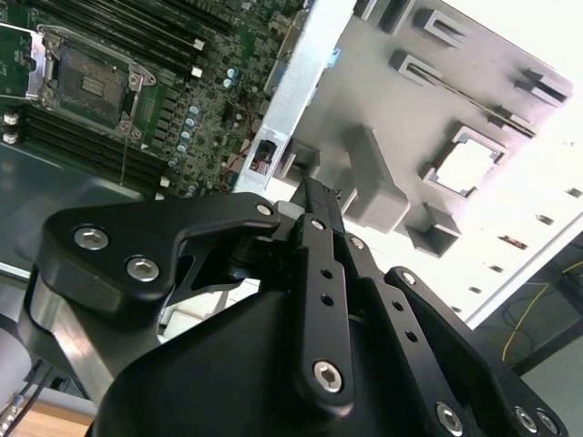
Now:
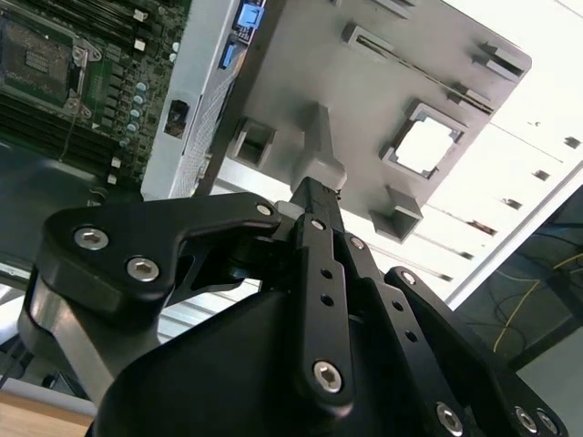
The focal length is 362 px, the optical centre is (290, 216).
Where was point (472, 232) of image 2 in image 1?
[503, 247]
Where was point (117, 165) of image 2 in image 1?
[166, 184]
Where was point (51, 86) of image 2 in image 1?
[105, 108]
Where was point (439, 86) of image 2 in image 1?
[482, 110]
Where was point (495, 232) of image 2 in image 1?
[526, 247]
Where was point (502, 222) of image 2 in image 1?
[534, 237]
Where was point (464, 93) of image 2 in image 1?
[507, 117]
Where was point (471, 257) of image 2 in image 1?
[501, 270]
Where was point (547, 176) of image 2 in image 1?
[579, 193]
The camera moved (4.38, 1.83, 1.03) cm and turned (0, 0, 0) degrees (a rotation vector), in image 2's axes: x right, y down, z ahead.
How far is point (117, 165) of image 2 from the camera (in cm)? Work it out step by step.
Match in image 1: (166, 184)
Lens distortion: small
Without the rotation = (166, 184) rotated by (0, 0, 0) degrees = (166, 184)
Shift in x = 166 − 117 = 49 px
Pixels from centre = 166 − 290 = -124 px
Depth = (focal length × move right − pixels from centre × move ahead) ÷ shift = (362 × 4.38 − (-124) × 1.03) ÷ 49 = (1585.56 − (-127.72)) ÷ 49 = 1713.28 ÷ 49 = 35.0 cm
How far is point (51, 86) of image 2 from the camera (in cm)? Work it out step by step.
Match in image 1: (105, 108)
Lens distortion: small
Without the rotation = (105, 108) rotated by (0, 0, 0) degrees = (105, 108)
Shift in x = 105 − 51 = 54 px
Pixels from centre = 105 − 290 = -185 px
Depth = (focal length × move right − pixels from centre × move ahead) ÷ shift = (362 × 4.38 − (-185) × 1.03) ÷ 54 = (1585.56 − (-190.55)) ÷ 54 = 1776.11 ÷ 54 = 32.9 cm
